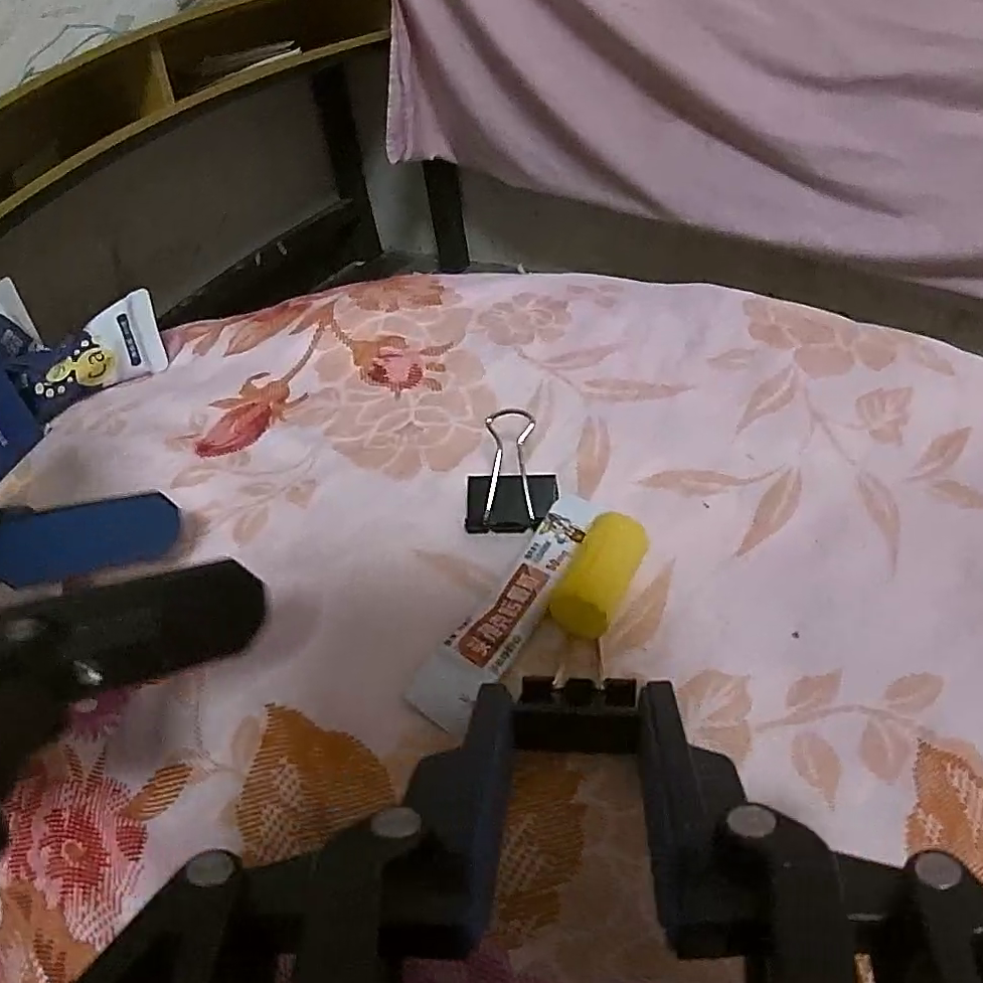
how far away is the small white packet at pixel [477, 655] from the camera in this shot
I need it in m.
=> 0.134 m.
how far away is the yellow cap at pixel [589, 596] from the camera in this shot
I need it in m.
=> 0.136 m.
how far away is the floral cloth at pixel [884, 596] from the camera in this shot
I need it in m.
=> 0.135 m.
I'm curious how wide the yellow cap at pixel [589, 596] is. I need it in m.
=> 0.014 m.
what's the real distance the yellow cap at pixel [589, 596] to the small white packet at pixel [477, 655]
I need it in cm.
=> 2.8 cm.
